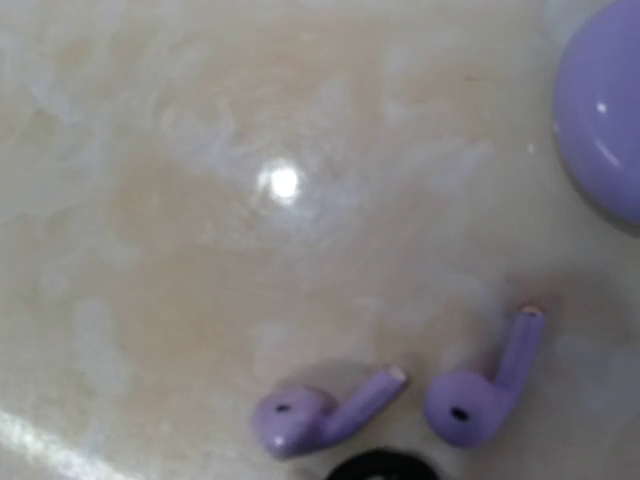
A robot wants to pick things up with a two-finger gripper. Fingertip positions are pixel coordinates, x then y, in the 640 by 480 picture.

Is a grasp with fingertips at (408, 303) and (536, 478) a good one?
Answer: Yes

